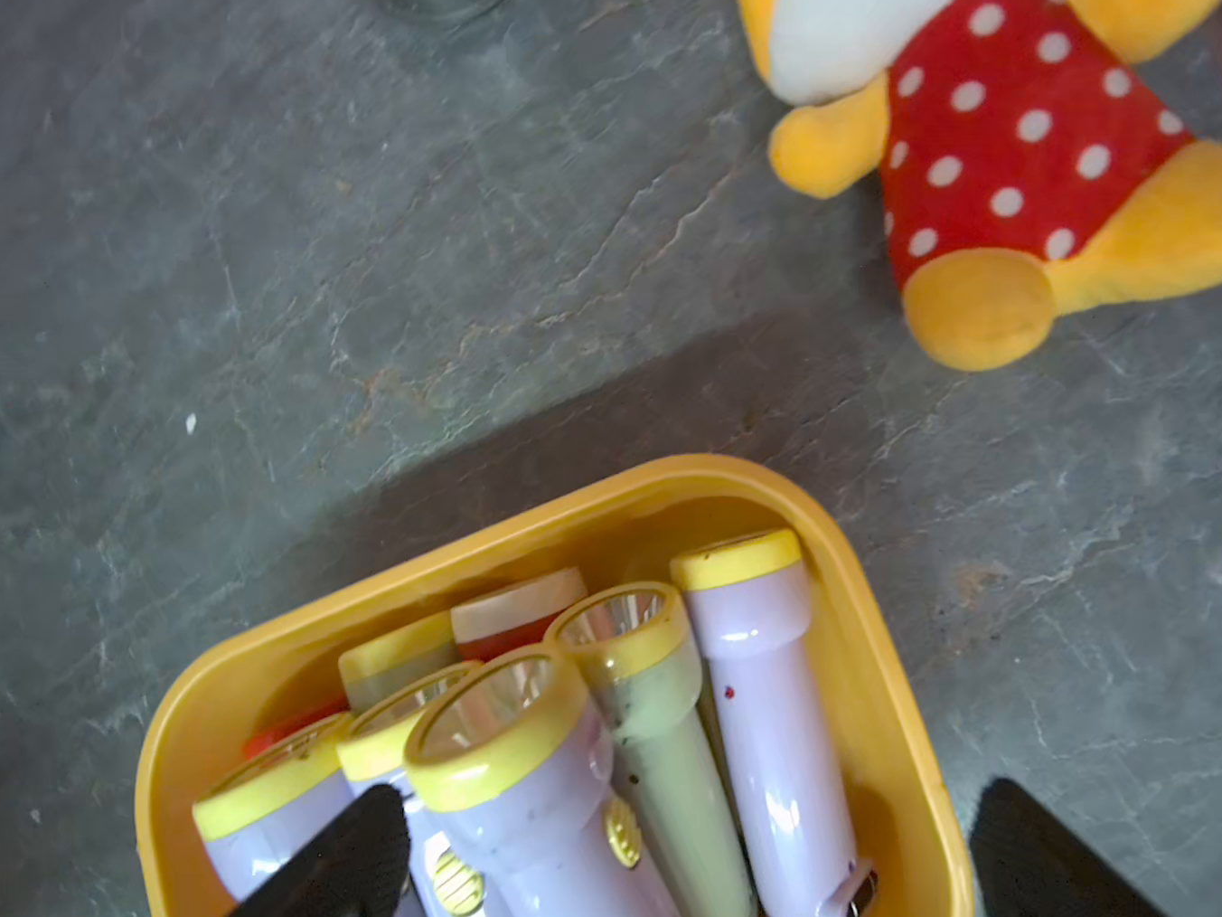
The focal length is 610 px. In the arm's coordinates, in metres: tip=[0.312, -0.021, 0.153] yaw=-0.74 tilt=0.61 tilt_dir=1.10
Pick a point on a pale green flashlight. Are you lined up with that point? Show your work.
Pale green flashlight: pixel (660, 744)
Spot straight below the gripper: (745, 686)
Error right in the picture ≈ -0.024 m
Error up in the picture ≈ -0.014 m
Picture right, in the arm's axes = (cos(yaw), sin(yaw)) = (cos(-0.74), sin(-0.74)) = (0.738, -0.674)
Picture up, in the arm's axes = (-sin(yaw), cos(yaw)) = (0.674, 0.738)
Move = error right * picture right + error up * picture up = -0.024 * (0.738, -0.674) + (-0.014) * (0.674, 0.738) = (-0.027, 0.006) m
Target = tip + move = (0.312, -0.021) + (-0.027, 0.006) = (0.285, -0.015) m
Distance to move = sqrt((-0.027)^2 + 0.006^2) = 0.028 m
Lined up (within 0.02 m)? 0.028 >= 0.02, so no
